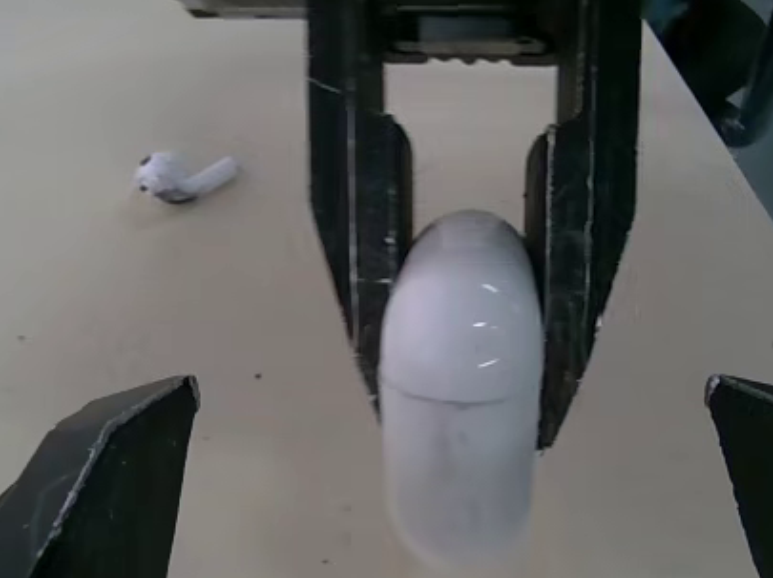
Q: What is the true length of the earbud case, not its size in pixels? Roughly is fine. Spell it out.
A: two inches
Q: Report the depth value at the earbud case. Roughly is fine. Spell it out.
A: four inches
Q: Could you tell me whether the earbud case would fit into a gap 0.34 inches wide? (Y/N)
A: N
